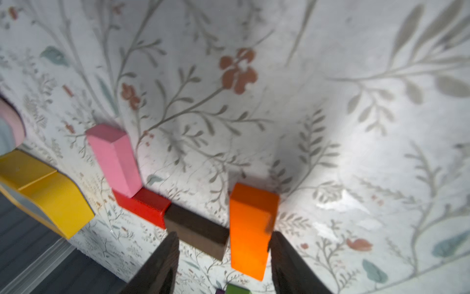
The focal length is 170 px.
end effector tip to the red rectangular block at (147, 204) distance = 0.10 m
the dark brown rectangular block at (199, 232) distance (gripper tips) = 0.06 m
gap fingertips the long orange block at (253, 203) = 0.02 m
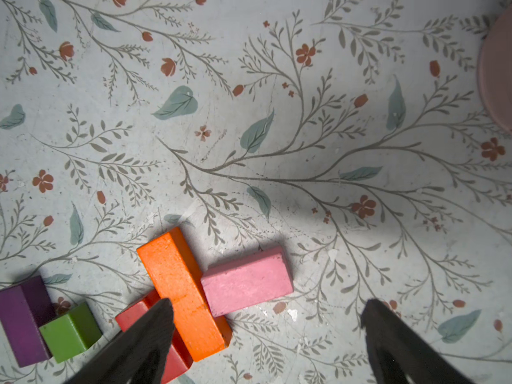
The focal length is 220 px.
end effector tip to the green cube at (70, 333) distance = 0.17 m
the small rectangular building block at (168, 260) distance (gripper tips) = 0.09 m
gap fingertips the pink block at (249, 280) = 0.06 m
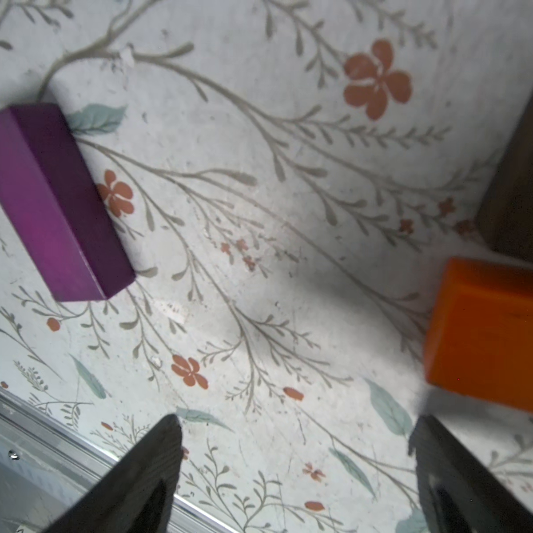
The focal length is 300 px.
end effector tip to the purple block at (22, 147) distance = 0.12 m
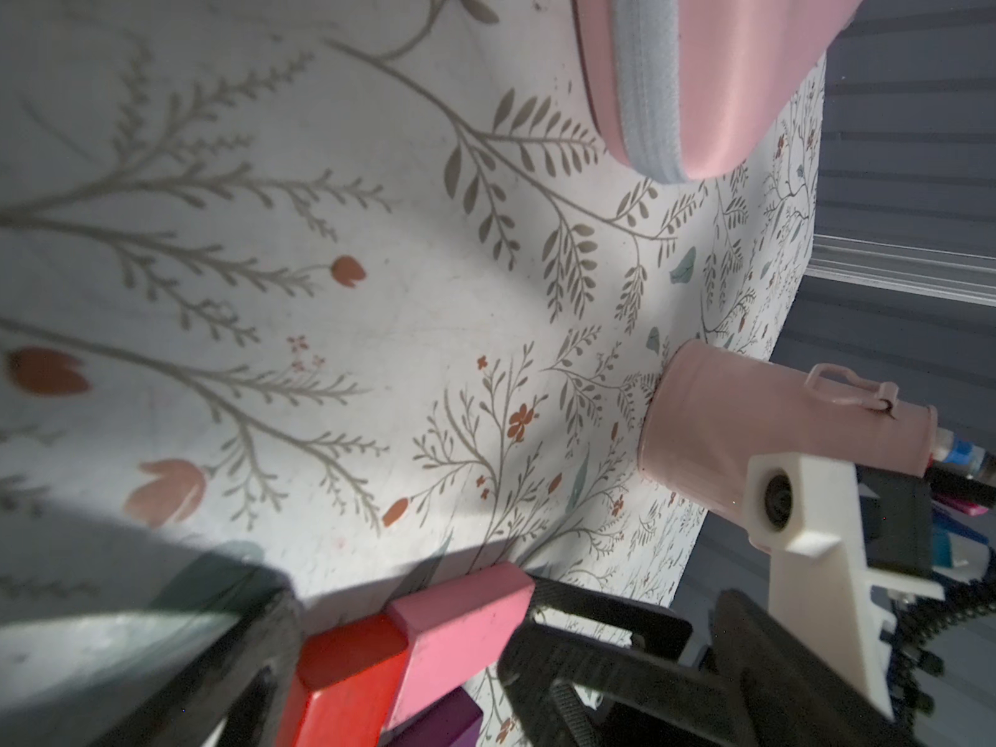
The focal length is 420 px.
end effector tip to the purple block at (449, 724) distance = 0.09 m
